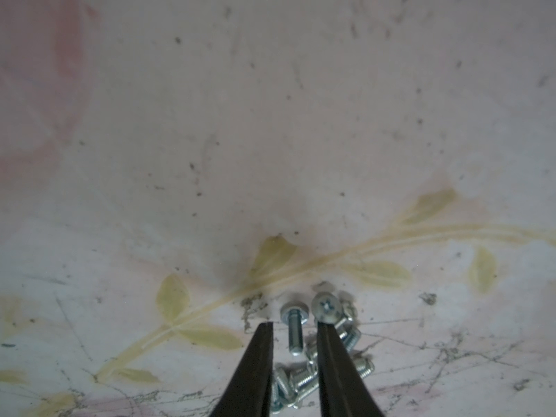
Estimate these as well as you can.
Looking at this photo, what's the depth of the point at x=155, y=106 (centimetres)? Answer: Maybe 6.4 centimetres.
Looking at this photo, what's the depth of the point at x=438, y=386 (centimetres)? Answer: Maybe 13.4 centimetres.
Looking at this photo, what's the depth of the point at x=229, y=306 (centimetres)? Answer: Maybe 10.1 centimetres.
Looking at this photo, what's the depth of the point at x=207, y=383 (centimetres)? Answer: Maybe 13.1 centimetres.
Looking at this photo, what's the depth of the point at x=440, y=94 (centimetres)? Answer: Maybe 6.0 centimetres.
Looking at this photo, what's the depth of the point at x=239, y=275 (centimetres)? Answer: Maybe 9.3 centimetres.
